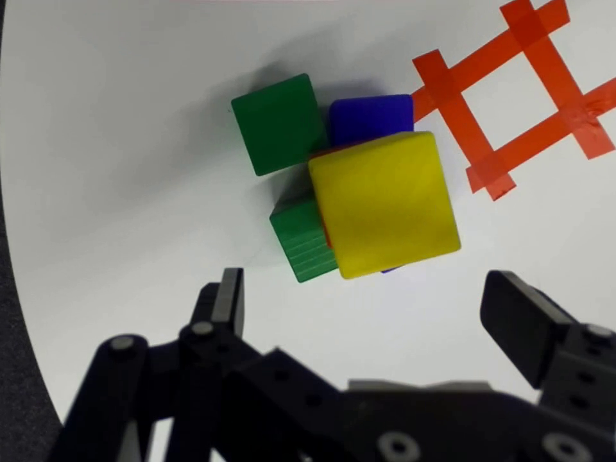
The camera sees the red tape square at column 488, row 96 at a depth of 312 mm.
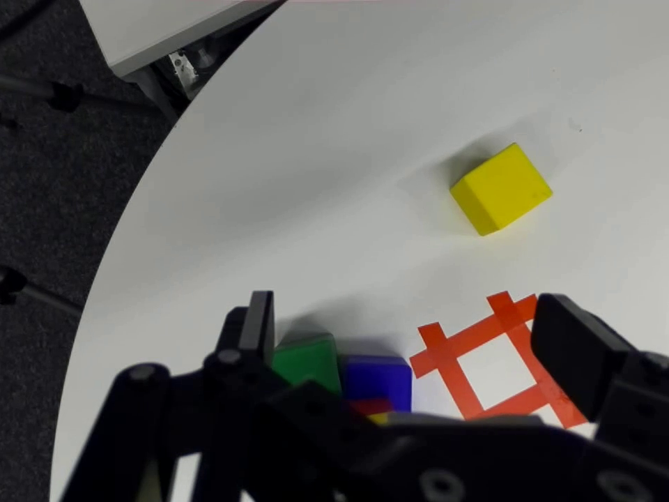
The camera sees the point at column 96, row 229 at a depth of 1178 mm.
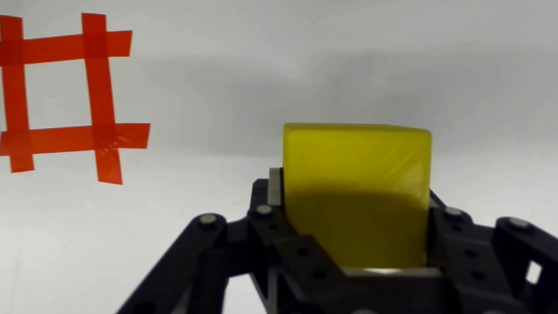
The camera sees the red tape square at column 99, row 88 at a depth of 250 mm.
